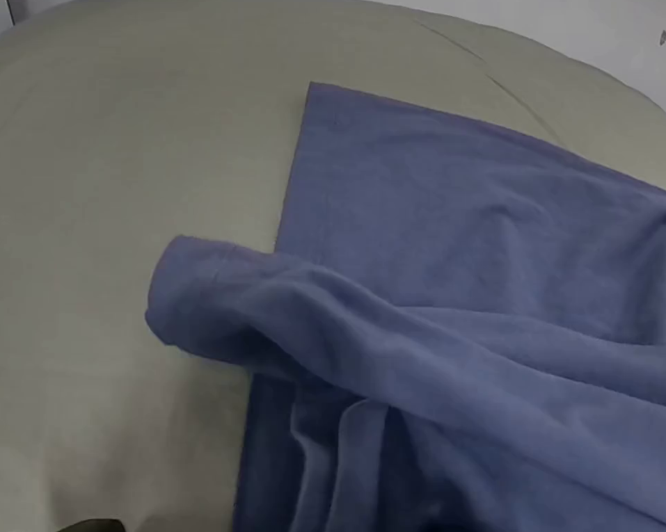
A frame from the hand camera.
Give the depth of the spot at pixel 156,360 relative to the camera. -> 121 millimeters
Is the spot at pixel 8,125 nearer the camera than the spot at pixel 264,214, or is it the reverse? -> the spot at pixel 264,214
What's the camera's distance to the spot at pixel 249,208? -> 177 millimeters
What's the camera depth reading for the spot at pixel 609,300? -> 168 millimeters
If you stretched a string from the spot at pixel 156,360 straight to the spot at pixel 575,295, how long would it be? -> 180 millimeters
